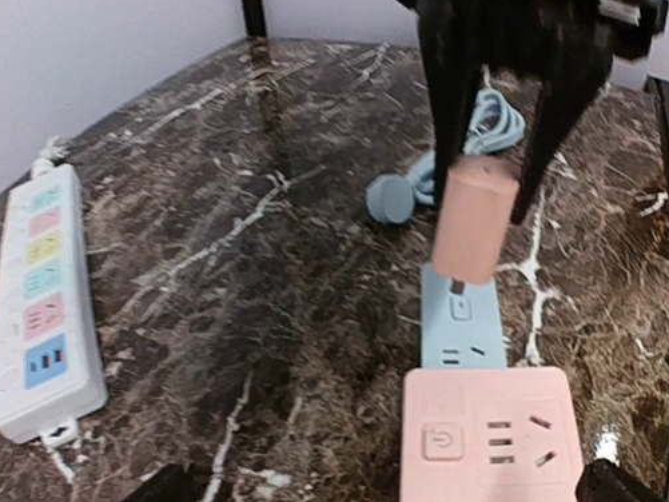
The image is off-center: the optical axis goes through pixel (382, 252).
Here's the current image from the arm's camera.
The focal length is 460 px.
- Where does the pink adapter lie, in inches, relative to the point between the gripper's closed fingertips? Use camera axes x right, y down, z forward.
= (1.3, 0.5, 1.5)
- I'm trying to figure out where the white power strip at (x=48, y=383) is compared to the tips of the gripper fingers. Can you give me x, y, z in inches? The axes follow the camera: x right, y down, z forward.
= (-7.8, 0.9, 4.7)
